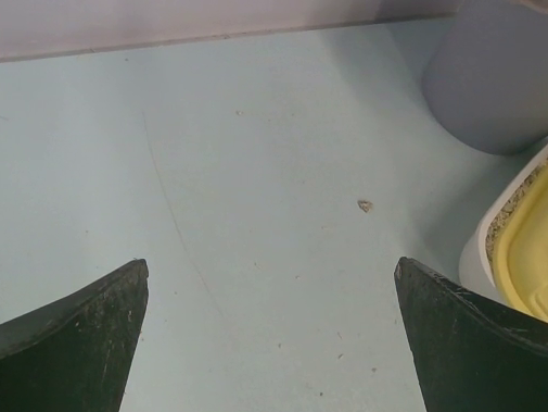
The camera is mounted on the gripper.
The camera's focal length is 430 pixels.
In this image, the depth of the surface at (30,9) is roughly 18.1 inches.
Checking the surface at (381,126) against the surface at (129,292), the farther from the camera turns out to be the surface at (381,126).
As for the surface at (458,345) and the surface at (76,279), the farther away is the surface at (76,279).
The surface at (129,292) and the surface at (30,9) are 18.2 inches apart.
